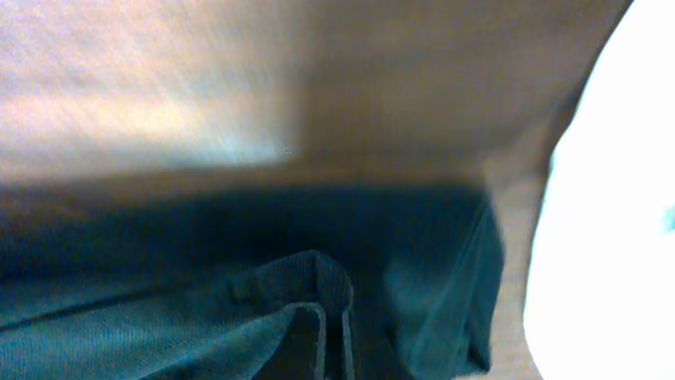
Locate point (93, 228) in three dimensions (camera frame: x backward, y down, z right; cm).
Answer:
(-13.1, 1.6, -9.3)

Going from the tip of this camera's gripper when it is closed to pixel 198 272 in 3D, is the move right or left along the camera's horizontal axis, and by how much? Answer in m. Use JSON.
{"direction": "left", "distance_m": 0.053}

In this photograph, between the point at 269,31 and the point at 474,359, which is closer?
the point at 269,31

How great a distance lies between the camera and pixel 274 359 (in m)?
0.058

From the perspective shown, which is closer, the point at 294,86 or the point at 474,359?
the point at 294,86

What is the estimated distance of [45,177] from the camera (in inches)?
4.98

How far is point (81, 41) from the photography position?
119mm

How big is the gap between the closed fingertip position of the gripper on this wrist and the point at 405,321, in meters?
0.055

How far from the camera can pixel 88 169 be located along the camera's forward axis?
0.126 metres

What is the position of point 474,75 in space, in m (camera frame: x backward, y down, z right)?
(-0.121, -0.040, 0.050)

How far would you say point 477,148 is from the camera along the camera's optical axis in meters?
0.126

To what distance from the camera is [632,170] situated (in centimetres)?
10.9

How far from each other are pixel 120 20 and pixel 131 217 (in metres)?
0.071

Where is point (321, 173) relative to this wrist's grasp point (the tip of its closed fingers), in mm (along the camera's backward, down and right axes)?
(-32, -40, -5)

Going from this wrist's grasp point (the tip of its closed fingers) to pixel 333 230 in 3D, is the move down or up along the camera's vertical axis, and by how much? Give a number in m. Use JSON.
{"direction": "up", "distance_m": 0.019}

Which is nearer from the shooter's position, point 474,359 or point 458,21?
point 458,21

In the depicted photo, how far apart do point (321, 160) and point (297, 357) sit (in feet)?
0.252

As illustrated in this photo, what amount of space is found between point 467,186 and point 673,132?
6.6 cm

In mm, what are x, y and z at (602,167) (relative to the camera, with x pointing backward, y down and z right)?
(-113, -7, 89)

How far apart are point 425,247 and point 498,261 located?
0.098 feet

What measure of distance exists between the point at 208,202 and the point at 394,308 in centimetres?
8.4

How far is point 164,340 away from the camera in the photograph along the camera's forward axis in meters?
0.140

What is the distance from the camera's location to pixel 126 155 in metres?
0.125

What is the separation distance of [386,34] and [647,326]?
0.133m

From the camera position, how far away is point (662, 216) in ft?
0.352
